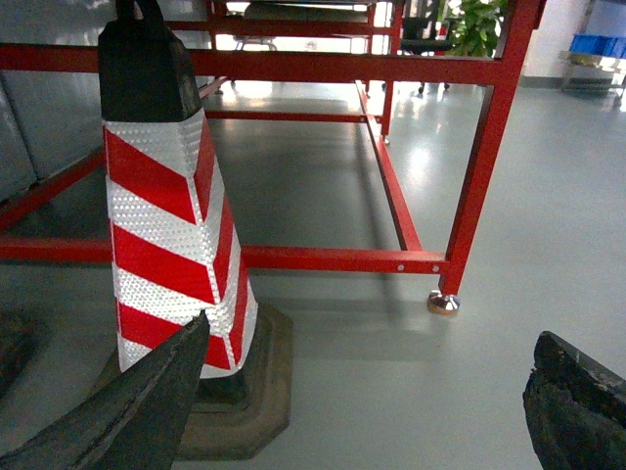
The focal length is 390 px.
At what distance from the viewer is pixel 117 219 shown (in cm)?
53.0

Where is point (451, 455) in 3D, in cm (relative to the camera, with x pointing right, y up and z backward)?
(22.2, -35.7, -66.2)

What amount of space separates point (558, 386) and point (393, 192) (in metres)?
1.146

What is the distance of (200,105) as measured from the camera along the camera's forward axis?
21.49 inches

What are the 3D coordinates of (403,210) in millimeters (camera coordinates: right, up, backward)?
(235, 97, -1108)

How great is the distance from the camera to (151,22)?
450 mm

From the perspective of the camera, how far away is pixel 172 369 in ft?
0.270

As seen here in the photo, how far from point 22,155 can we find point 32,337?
0.776 metres

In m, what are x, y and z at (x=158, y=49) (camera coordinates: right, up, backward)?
(-0.188, 0.229, -0.458)

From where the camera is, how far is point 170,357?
82 mm

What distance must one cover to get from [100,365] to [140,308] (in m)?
0.300

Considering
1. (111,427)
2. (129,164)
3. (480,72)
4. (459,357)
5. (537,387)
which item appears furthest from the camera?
(459,357)

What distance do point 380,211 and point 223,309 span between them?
2.963 ft

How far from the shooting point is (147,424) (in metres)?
0.073

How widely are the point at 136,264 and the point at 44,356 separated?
1.440ft

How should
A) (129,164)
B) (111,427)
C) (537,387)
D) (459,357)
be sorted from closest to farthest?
1. (111,427)
2. (537,387)
3. (129,164)
4. (459,357)

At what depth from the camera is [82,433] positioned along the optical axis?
0.064 m

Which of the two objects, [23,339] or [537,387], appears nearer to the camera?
[537,387]

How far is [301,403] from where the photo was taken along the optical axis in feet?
2.413

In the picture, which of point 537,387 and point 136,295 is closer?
point 537,387

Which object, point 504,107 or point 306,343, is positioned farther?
point 306,343

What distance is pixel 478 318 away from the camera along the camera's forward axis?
0.948 metres

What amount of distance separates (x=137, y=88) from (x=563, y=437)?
52.3 centimetres
